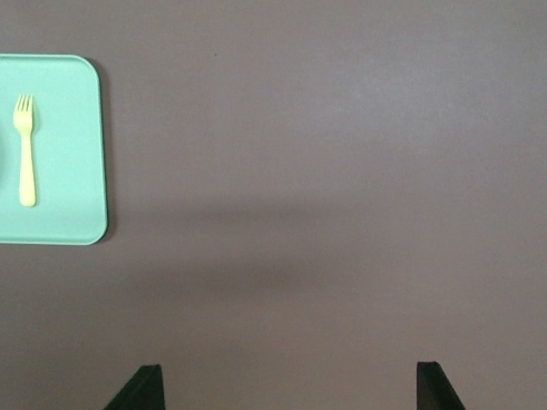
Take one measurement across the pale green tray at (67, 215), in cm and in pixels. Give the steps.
Physical size ≈ 26.7 cm
Opposite edges: (33, 55), (33, 243)
Size in pixels = 243 - 55 = 188 px
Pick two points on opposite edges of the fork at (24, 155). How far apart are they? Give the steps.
Physical size ≈ 15.8 cm
Opposite edges: (23, 95), (25, 206)
Size in pixels = √((25 - 23)² + (206 - 95)²) = 111 px
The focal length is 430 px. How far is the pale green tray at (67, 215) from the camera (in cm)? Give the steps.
Depth = focal length × physical size / size in pixels = 430 × 26.7 / 188 = 61.1 cm
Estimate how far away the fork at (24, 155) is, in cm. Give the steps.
Depth = focal length × physical size / size in pixels = 430 × 15.8 / 111 = 61.2 cm
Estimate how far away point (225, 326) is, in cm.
65.1
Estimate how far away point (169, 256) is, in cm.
63.5
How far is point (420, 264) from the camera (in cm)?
62.7
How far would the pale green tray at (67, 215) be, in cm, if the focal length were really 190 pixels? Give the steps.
Depth = focal length × physical size / size in pixels = 190 × 26.7 / 188 = 27.0 cm
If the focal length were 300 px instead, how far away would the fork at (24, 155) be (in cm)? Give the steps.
Depth = focal length × physical size / size in pixels = 300 × 15.8 / 111 = 42.7 cm
